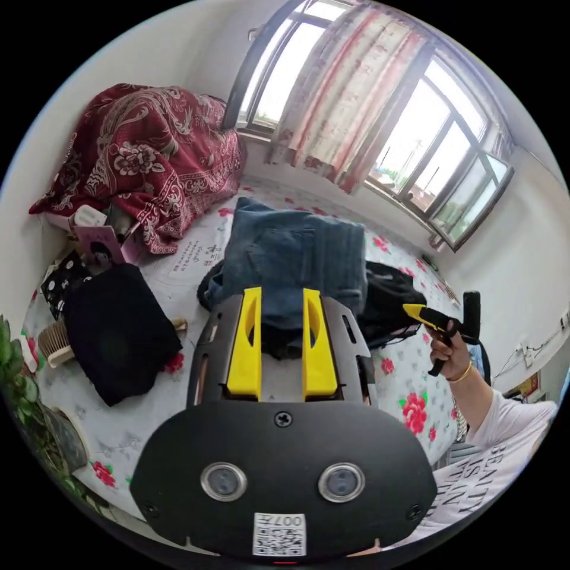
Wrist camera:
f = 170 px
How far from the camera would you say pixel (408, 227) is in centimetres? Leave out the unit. 138.2
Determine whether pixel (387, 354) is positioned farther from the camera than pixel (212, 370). yes
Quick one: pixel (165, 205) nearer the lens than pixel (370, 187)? yes
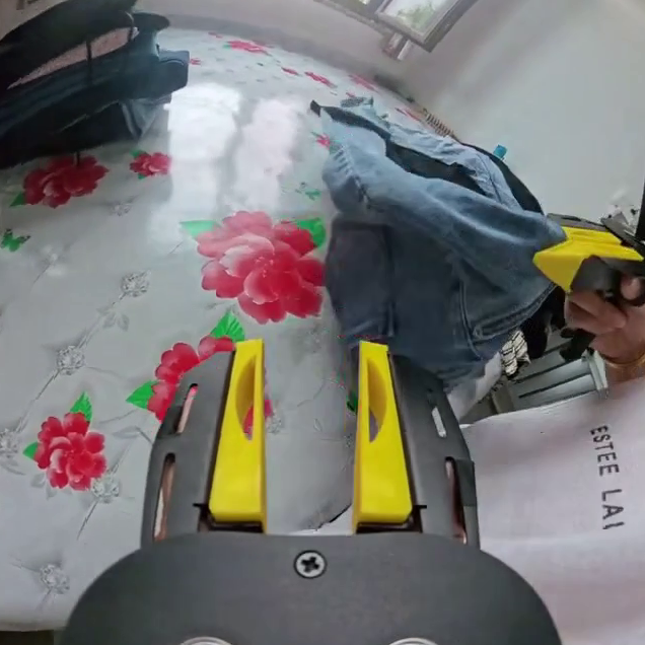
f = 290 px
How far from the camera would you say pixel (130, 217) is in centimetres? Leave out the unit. 27.3
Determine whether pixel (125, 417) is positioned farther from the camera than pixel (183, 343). no
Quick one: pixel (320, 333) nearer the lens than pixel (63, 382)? no
